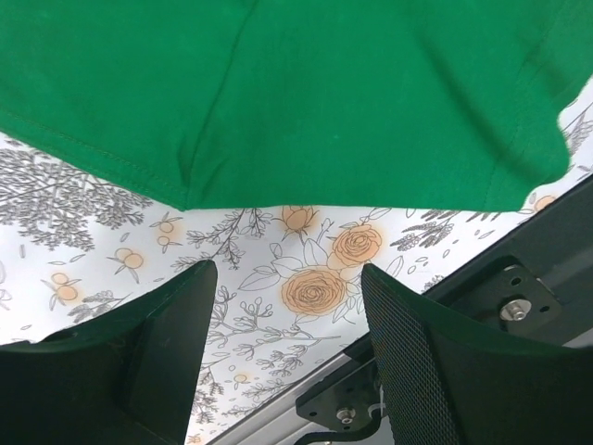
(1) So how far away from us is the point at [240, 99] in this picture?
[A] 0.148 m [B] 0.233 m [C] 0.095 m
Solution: [A]
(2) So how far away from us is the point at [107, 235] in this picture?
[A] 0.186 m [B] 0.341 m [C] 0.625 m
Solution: [A]
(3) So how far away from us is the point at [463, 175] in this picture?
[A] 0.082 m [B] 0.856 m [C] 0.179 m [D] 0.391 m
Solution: [C]
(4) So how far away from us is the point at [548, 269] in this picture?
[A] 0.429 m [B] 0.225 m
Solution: [B]
